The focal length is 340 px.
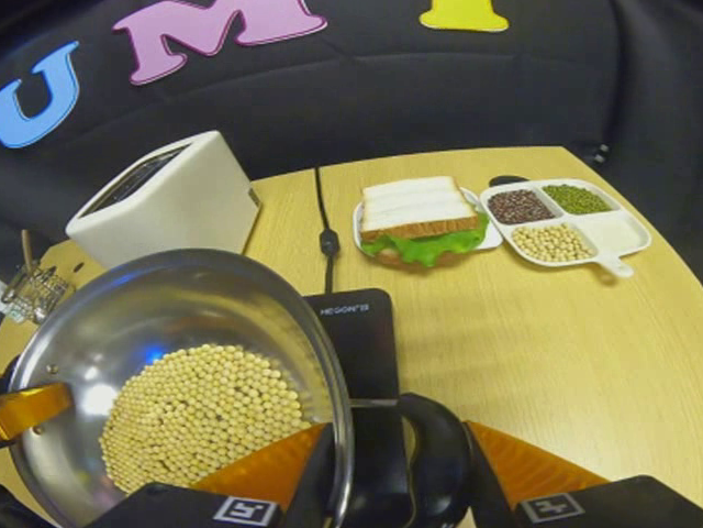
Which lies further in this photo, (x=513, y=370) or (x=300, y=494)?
(x=513, y=370)

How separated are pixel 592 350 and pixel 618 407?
0.174ft

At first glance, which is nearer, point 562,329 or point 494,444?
point 494,444

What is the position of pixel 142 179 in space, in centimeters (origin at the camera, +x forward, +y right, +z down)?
(27.2, -21.7, -10.9)

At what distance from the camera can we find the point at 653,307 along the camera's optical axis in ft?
0.62

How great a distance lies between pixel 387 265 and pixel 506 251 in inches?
4.08

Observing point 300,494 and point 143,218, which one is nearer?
point 300,494

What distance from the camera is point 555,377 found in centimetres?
17.2

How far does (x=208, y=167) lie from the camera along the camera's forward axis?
0.30 m

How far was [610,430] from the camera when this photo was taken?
0.440ft

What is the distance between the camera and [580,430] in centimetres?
14.2

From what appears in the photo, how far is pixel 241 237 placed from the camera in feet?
1.16

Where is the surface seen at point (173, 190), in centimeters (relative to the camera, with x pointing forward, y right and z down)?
(24.5, -15.4, -7.8)

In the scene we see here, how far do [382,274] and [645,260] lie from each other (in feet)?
0.86

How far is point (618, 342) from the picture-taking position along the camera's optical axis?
0.18 metres

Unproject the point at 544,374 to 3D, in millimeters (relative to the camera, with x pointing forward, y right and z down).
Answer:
(176, 123, 77)

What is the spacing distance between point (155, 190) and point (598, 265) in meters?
0.38

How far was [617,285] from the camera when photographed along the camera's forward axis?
21.3 cm

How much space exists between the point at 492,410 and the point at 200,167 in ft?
1.09

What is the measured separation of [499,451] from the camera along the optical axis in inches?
3.48

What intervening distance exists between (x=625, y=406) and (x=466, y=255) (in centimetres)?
18.7
